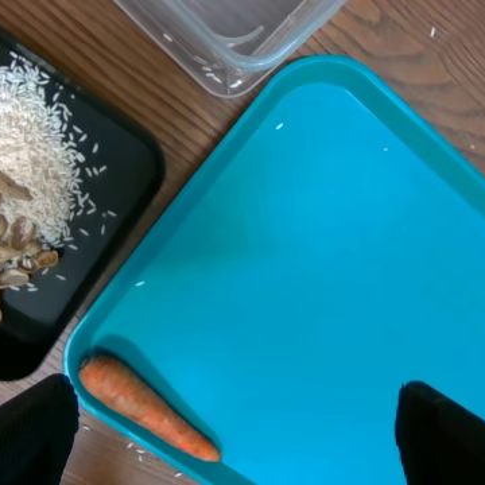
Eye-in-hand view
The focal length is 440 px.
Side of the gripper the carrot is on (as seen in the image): left
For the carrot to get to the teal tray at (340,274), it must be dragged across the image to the right.
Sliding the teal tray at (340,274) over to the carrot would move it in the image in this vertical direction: down.
